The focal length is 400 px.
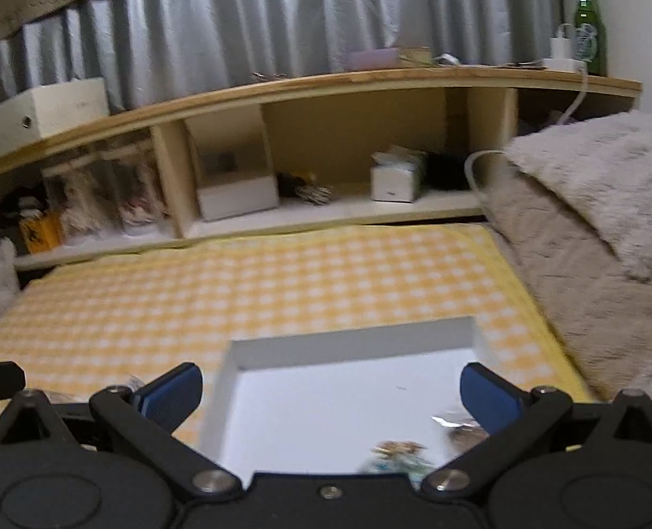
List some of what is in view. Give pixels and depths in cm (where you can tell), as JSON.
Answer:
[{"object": "clear bag", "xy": [455, 423]}, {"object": "floral pouch", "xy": [398, 455], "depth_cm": 33.2}, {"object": "white box", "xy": [352, 340], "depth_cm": 48.6}]

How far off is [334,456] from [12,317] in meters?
0.706

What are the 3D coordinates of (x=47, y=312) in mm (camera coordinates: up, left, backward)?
(-94, 550, -648)

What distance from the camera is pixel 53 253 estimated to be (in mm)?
862

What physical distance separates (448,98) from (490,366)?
72.8 centimetres

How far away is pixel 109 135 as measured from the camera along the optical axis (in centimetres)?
69.7

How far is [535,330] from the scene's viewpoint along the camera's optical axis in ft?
1.634

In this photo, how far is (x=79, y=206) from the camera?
2.769 ft

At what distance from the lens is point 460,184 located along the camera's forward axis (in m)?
0.892

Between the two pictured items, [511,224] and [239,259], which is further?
[239,259]

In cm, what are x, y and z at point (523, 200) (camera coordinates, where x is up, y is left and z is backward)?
(11.2, -34.3, -63.1)

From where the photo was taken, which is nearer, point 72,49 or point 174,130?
point 174,130

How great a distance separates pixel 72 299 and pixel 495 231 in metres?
0.849

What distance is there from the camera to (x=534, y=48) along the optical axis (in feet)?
2.887

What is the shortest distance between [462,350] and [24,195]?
1.146 metres

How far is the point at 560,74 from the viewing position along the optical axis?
632 mm

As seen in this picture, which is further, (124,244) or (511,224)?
(124,244)

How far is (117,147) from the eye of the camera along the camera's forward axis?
76.6cm
